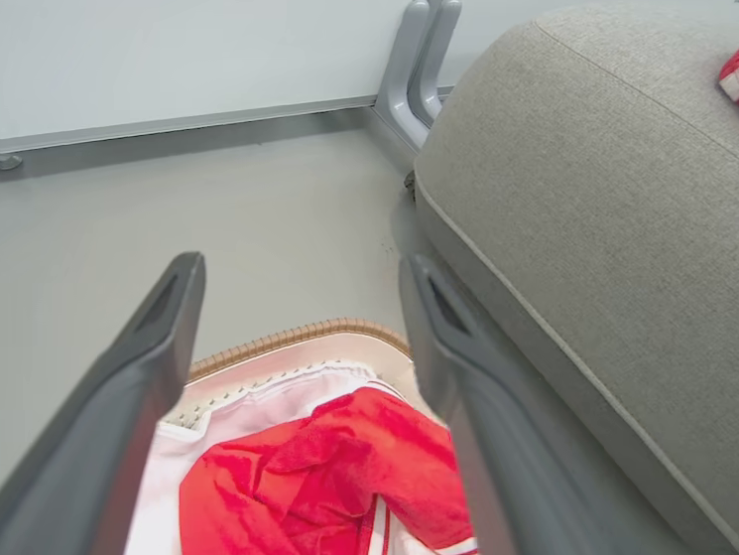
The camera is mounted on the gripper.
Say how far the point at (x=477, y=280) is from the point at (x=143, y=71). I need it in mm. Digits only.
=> 463
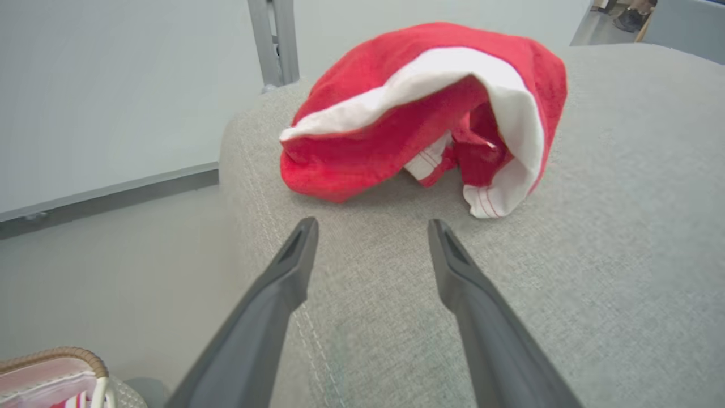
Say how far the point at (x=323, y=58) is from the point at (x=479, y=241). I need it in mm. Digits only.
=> 568
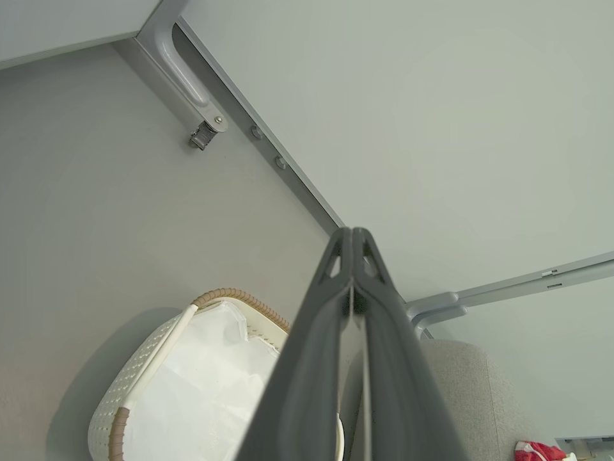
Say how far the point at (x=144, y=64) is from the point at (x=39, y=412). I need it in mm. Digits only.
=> 579
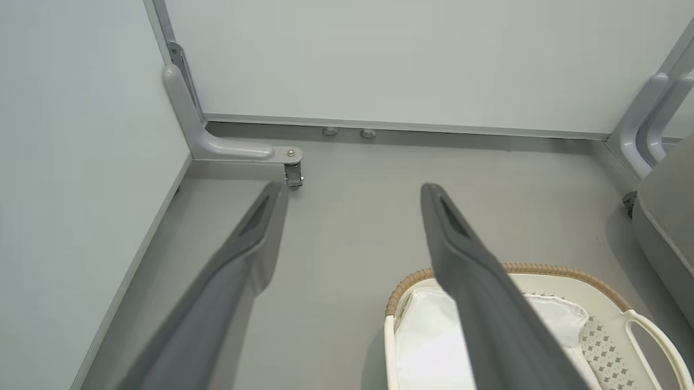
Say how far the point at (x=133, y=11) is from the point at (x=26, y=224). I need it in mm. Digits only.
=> 295
